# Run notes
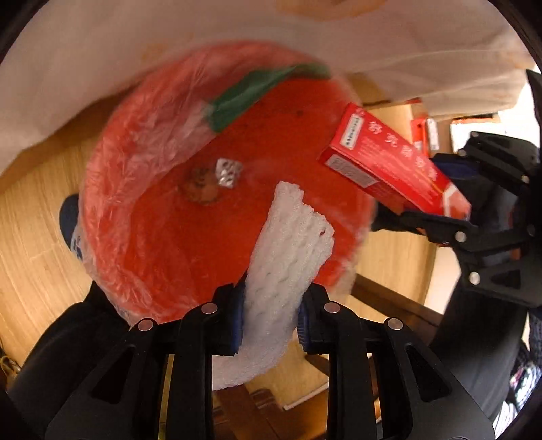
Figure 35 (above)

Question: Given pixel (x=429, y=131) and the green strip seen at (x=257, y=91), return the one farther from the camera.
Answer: pixel (x=429, y=131)

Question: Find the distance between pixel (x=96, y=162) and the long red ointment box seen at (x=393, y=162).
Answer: 0.194 m

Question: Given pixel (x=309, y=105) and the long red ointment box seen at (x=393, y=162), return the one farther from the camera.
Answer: pixel (x=309, y=105)

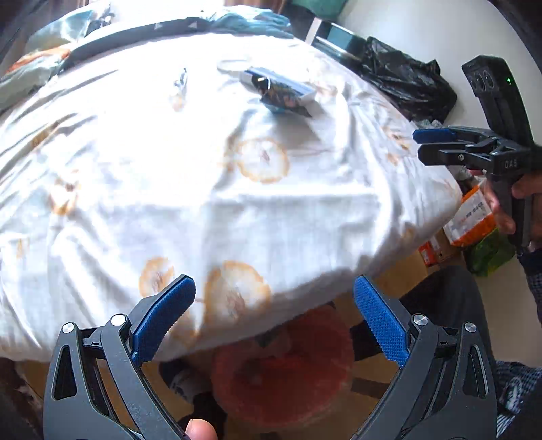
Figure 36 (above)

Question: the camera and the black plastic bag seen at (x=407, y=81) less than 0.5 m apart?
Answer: no

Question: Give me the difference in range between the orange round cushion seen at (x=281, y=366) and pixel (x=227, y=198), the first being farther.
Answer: 0.171 m

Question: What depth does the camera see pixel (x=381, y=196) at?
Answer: 0.248 m

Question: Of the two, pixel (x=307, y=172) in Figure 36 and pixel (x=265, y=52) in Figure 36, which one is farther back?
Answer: pixel (x=265, y=52) in Figure 36

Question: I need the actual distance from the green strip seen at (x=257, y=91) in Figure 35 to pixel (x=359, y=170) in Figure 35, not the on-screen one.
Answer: 0.084 m

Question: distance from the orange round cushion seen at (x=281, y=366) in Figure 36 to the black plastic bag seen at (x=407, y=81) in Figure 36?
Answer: 1.538 m

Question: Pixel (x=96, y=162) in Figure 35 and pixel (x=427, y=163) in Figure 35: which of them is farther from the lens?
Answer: pixel (x=427, y=163) in Figure 35

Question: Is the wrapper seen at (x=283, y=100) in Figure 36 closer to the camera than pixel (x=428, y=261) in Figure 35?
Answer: yes

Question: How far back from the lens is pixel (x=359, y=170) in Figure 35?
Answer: 0.119 m

